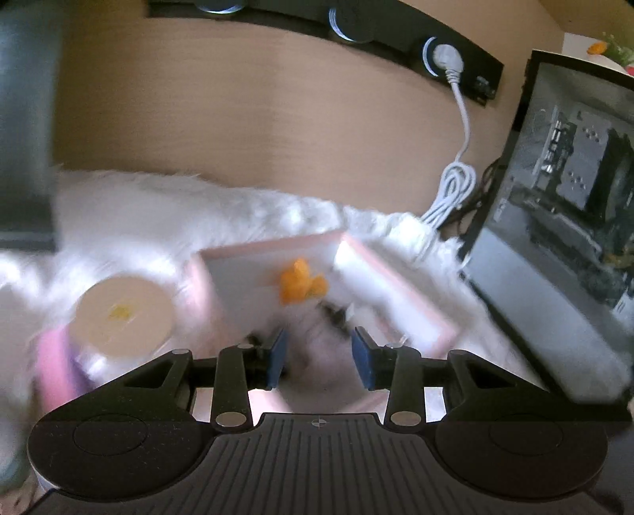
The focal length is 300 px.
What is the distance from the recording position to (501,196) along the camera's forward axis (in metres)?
0.381

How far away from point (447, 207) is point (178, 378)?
0.431 meters

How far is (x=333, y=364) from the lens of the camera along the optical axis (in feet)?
0.764

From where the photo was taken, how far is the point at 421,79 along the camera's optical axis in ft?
1.064

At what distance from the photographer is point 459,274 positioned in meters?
0.422

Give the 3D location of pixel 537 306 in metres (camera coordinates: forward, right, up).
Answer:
(0.307, 0.282, -0.056)

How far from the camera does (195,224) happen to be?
294 millimetres

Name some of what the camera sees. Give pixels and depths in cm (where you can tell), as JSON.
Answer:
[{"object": "box", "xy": [400, 293], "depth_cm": 31.2}, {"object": "orange toy", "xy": [296, 281], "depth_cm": 33.1}, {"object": "white cable", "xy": [455, 186]}, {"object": "computer case", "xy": [562, 206], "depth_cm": 29.3}]

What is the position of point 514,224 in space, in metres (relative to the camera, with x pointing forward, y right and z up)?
(0.384, 0.299, 0.060)

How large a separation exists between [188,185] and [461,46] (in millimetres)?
392

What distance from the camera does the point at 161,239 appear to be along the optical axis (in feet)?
0.908

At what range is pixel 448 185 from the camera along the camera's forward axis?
0.408 metres

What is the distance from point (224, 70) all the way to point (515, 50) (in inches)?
17.32

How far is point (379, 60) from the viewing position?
29.9cm

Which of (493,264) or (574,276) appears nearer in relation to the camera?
(574,276)

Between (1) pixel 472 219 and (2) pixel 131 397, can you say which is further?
(1) pixel 472 219

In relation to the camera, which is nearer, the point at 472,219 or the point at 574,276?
the point at 574,276

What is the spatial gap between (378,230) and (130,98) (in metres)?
0.378
